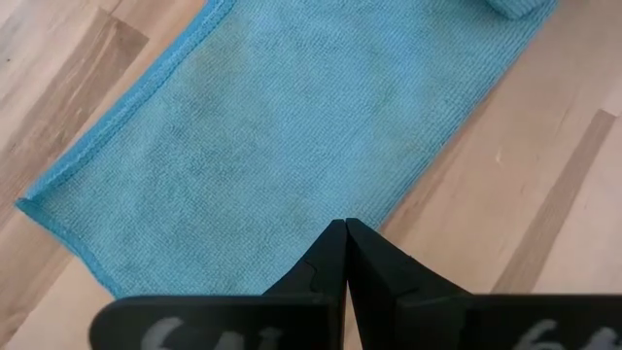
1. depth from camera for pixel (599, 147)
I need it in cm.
14.7 centimetres
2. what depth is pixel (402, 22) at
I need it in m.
0.167 metres
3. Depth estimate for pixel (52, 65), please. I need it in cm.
18.4 centimetres
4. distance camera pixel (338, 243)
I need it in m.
0.083 metres
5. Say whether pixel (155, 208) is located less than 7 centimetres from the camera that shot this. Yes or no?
no
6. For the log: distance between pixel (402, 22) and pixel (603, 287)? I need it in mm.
156 millimetres
